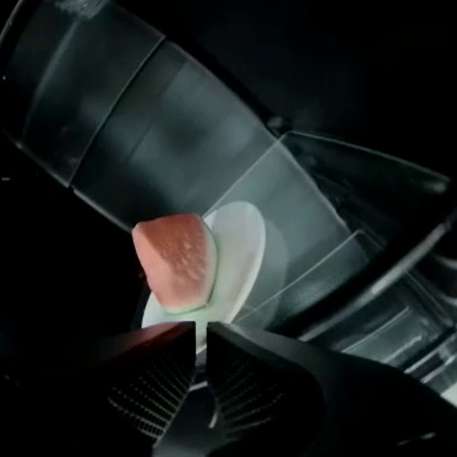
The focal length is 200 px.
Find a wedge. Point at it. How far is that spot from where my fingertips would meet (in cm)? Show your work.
Where the fingertips would meet: at (191, 319), depth ≈ 10.7 cm
Wedge: at (174, 257), depth ≈ 14.9 cm
Forward = object depth − fingertip depth = 14.9 − 10.7 = 4.2 cm
Right of the fingertips ≈ -1.5 cm
Down from the fingertips ≈ -2.7 cm
Total distance = √(forward² + right² + down²) = √(4.2² + (-1.5)² + (-2.7)²) = 5.2 cm
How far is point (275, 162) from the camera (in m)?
0.279
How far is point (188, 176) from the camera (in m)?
0.298
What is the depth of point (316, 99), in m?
0.128
